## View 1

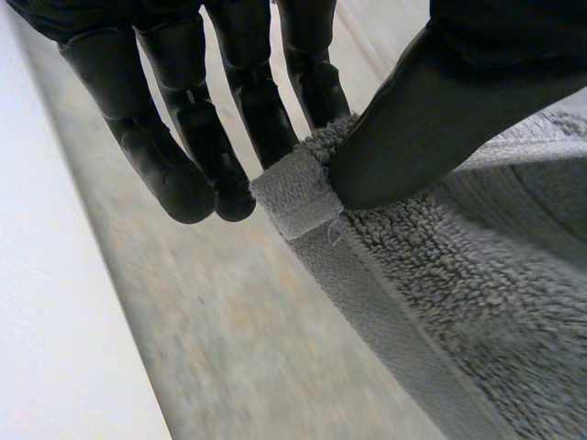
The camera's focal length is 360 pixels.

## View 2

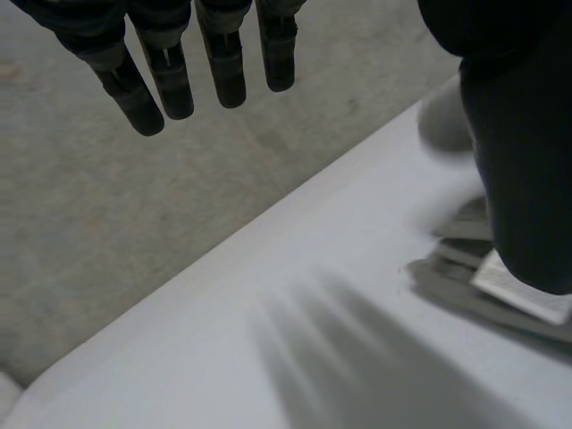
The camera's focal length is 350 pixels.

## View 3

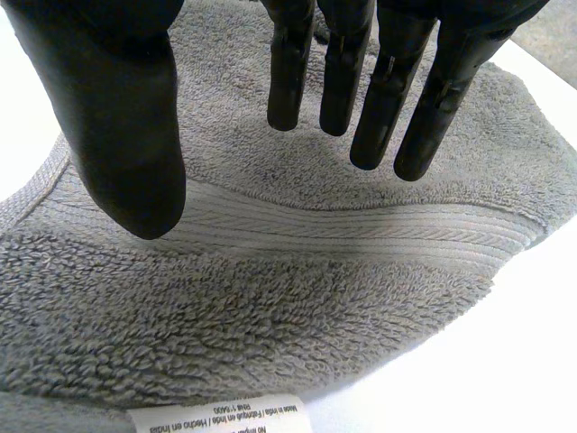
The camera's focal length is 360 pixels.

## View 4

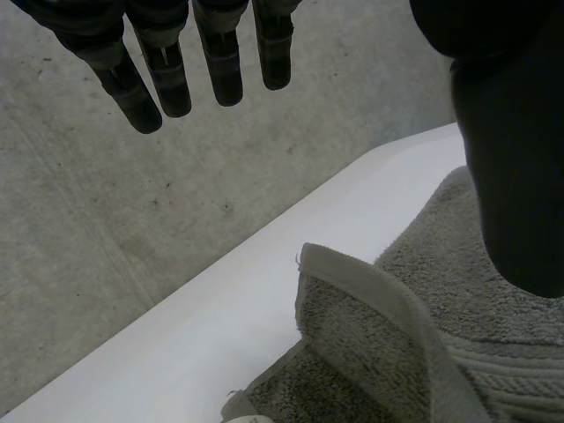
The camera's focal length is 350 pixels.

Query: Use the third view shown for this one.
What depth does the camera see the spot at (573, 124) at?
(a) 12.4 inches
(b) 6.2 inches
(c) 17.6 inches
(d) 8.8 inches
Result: c
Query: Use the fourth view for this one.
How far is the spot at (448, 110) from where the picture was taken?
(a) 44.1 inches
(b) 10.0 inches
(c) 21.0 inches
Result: a
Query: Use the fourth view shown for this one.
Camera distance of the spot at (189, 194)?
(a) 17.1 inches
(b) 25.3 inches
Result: b
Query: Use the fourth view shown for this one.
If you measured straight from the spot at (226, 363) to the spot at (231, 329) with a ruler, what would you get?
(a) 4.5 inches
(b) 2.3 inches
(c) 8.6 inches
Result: b
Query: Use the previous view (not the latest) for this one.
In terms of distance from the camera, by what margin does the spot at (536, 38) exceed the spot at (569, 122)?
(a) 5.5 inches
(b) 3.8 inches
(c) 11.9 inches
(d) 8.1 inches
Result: d
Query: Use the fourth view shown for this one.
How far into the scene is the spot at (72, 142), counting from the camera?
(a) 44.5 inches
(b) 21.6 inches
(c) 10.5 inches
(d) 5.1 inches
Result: b
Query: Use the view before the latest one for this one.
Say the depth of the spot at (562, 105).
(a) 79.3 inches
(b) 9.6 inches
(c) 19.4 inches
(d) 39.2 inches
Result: c
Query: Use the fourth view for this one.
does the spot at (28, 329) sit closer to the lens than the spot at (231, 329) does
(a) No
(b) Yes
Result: a
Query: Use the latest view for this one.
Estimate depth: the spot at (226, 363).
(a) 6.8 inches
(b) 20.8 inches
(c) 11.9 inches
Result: c
